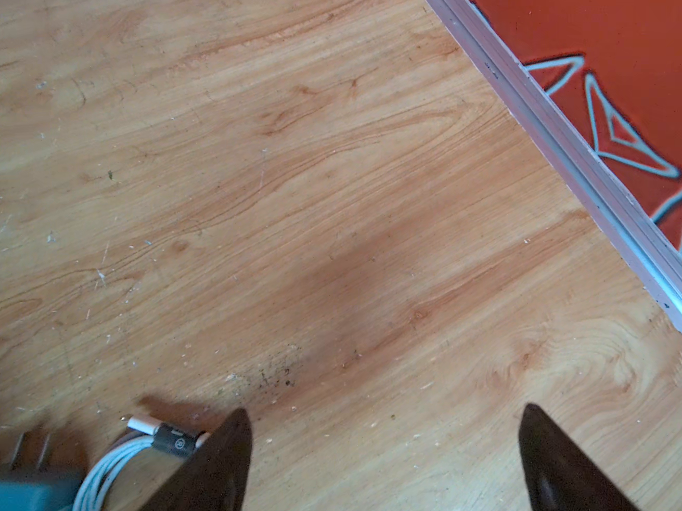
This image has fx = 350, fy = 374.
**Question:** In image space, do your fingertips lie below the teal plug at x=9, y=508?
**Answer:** No

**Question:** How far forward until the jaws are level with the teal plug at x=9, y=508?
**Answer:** ~2.2 centimeters

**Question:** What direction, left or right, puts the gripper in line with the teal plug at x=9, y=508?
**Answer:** Left

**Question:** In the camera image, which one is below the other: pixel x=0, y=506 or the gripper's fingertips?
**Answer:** Pixel x=0, y=506

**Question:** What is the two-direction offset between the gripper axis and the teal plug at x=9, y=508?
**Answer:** Left 16.9 centimeters and down 8.6 centimeters

